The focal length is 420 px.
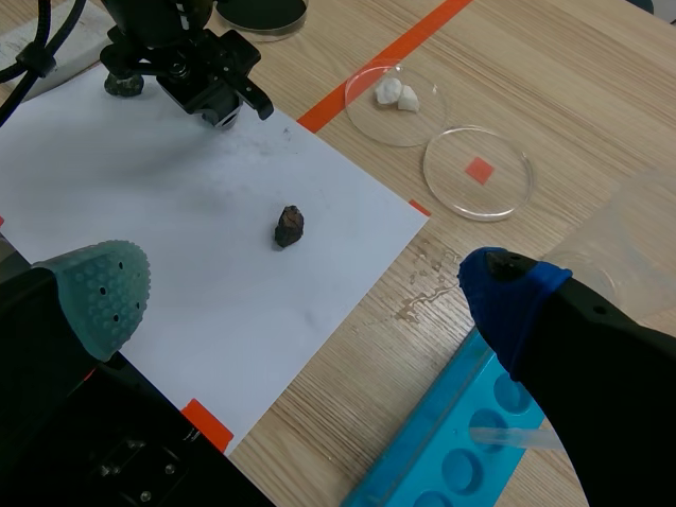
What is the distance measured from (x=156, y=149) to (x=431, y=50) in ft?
0.879

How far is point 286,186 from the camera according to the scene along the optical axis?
0.319m

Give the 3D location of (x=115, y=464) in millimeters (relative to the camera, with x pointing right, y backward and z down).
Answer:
(-124, -232, 118)

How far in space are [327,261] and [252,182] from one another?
86mm

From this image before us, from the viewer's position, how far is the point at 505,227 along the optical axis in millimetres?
321

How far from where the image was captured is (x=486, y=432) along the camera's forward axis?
244 millimetres

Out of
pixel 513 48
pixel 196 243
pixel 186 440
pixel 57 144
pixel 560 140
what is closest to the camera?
pixel 186 440

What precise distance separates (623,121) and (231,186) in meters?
0.363

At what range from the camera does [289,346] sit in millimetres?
270

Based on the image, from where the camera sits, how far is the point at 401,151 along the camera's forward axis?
34.2 cm

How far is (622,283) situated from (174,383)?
0.274m

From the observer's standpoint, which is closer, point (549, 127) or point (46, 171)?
point (46, 171)

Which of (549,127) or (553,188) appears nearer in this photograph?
(553,188)

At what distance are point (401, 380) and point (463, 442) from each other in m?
0.051

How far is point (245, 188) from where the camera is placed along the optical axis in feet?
1.034

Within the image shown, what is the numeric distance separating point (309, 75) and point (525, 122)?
0.199 metres

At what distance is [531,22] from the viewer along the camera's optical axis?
427 mm

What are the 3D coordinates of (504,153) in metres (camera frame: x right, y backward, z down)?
(0.143, -0.351, -0.086)

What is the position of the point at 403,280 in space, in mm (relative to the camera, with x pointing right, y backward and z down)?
(47, -296, 19)

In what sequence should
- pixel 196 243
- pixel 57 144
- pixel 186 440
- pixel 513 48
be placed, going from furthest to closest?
pixel 513 48, pixel 57 144, pixel 196 243, pixel 186 440

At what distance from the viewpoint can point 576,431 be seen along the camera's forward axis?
0.080m

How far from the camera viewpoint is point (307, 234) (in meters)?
0.304

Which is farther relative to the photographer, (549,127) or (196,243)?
(549,127)
